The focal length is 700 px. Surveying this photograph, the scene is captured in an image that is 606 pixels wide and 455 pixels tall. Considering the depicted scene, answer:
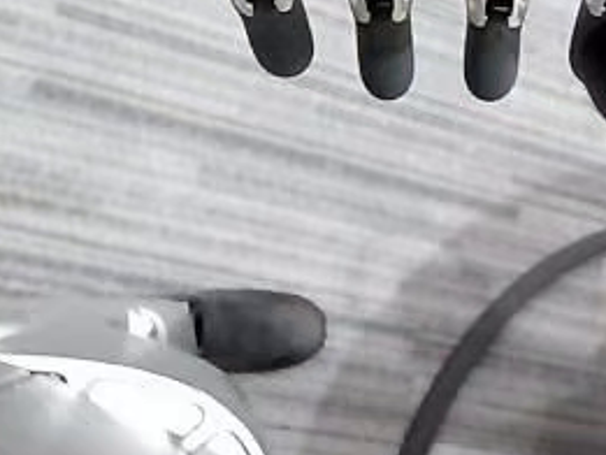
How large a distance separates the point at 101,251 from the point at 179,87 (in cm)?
16.0

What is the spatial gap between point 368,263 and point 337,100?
0.16m

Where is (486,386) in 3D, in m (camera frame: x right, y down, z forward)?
(0.182, 0.160, 0.678)

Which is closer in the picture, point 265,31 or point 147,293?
point 265,31

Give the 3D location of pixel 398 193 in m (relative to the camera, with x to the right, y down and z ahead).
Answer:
(0.094, -0.033, 0.690)

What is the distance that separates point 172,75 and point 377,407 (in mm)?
352

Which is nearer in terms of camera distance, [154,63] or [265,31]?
[265,31]

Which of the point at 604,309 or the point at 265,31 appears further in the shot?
the point at 604,309

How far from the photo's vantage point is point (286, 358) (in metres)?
0.62

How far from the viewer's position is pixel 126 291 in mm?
631

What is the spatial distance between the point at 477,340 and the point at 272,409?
0.684ft

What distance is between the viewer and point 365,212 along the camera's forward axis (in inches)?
26.77

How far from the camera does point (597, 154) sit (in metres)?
0.74

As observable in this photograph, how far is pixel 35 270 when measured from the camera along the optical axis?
0.62 m

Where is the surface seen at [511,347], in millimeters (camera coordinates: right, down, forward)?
(212, 123, 689)

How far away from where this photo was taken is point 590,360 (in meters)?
0.71

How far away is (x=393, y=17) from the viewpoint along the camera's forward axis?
0.18 m

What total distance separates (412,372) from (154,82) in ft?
1.15

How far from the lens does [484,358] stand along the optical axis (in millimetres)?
681

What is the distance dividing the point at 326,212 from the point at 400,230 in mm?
75

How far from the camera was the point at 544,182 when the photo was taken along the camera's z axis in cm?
72.5
